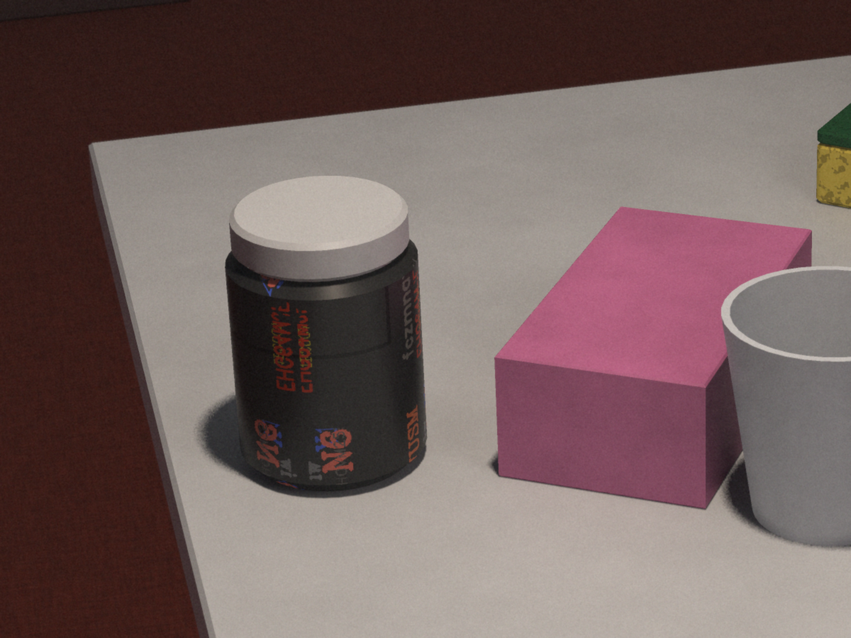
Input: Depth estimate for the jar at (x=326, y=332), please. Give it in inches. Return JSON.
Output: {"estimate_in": 39.1}
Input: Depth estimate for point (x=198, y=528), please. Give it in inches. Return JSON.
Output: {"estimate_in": 39.6}
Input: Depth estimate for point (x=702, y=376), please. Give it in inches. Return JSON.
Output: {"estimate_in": 38.9}
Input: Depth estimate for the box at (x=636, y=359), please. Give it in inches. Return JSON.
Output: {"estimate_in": 39.4}
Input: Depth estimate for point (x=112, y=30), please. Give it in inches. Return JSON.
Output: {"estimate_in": 132.8}
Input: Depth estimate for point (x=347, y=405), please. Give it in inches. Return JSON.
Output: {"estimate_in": 39.6}
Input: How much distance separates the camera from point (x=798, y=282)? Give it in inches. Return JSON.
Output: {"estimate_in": 39.3}
